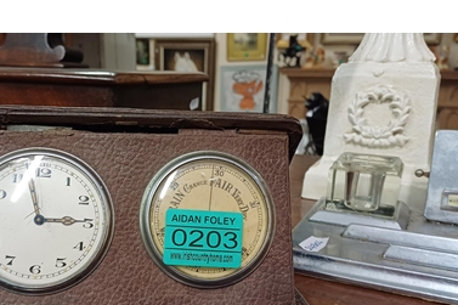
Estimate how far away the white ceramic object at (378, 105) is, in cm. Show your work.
Opposite edges: (405, 32), (405, 195)
Physical span ~ 10.9 cm
Span in the image = 195 - 32 = 163 px
Focal length ~ 470 px
Distance = focal length * physical span / span in the image = 470 * 10.9 / 163 = 31.4 cm
